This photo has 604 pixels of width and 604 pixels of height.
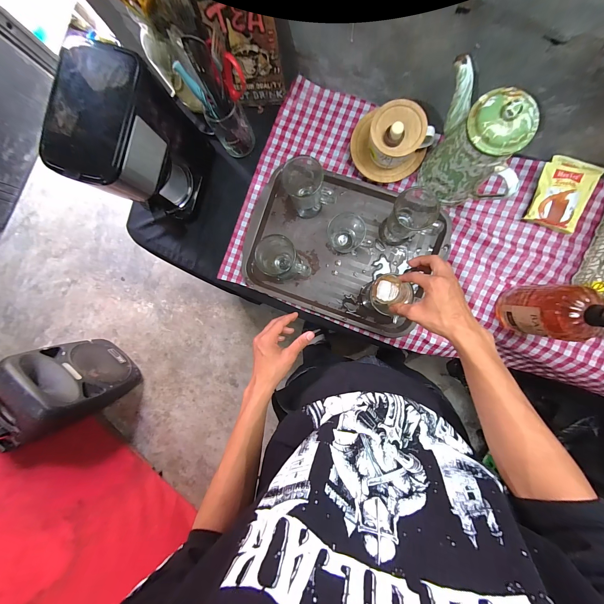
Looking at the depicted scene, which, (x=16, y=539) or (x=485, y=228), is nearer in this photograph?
(x=485, y=228)

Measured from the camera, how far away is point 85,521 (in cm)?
93.6

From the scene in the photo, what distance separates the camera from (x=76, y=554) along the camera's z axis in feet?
2.791

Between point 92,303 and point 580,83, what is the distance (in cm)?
177.6

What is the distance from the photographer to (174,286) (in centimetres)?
134.7

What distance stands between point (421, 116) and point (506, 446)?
0.526 metres

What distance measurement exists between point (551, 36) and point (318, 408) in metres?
0.581

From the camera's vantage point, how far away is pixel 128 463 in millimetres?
1159

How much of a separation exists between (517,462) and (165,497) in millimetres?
1410

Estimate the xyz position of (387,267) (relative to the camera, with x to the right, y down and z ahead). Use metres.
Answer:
(0.193, -0.077, 0.592)

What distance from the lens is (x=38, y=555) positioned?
0.798 metres

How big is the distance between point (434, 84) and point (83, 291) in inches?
64.28

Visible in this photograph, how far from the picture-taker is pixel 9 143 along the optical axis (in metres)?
1.239

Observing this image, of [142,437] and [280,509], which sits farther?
[142,437]

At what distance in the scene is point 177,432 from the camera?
1.312m

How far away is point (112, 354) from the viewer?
1.227 metres

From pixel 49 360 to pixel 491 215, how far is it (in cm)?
149.5

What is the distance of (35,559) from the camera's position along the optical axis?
0.789 meters

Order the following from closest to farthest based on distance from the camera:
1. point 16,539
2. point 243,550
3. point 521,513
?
point 243,550 → point 521,513 → point 16,539

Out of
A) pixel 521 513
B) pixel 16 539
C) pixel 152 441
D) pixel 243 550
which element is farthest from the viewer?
pixel 152 441

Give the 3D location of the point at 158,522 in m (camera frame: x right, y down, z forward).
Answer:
(-0.599, 0.916, 1.096)

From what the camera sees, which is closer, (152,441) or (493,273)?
(493,273)

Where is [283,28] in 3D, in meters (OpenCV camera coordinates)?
(-0.034, -0.493, 0.474)
